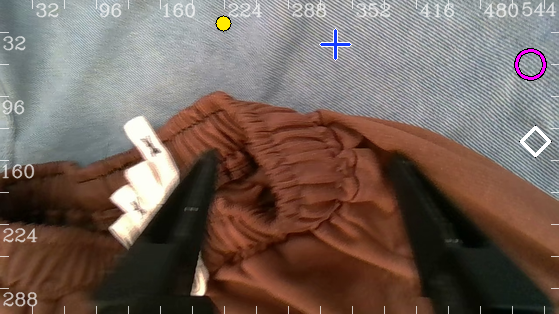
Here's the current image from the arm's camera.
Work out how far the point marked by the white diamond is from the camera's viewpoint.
Around 126 millimeters

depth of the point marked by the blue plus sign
Around 139 millimeters

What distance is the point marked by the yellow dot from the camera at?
Around 149 millimeters

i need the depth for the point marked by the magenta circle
Around 120 millimeters

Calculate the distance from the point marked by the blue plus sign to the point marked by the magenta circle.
Around 84 millimeters

